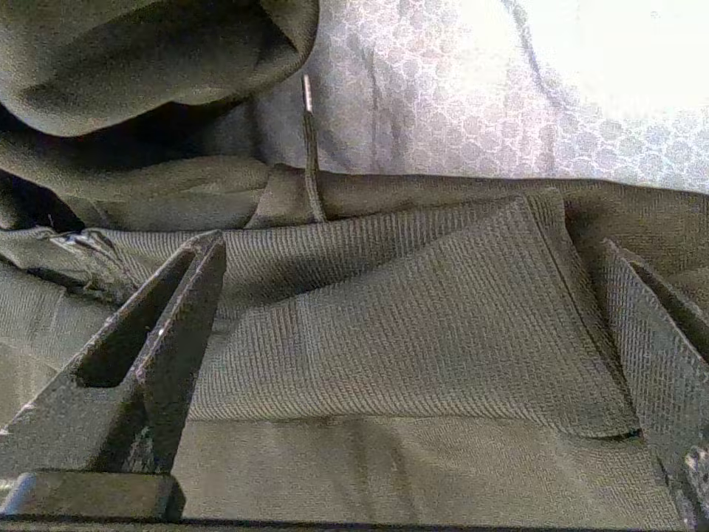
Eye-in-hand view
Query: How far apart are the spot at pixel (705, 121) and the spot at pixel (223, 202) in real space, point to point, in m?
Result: 0.167 meters.
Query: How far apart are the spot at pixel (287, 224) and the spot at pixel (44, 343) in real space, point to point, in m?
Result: 0.170 meters.
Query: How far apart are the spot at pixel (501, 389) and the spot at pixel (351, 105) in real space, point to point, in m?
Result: 0.131 meters.
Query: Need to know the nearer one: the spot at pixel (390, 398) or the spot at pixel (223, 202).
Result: The spot at pixel (390, 398).
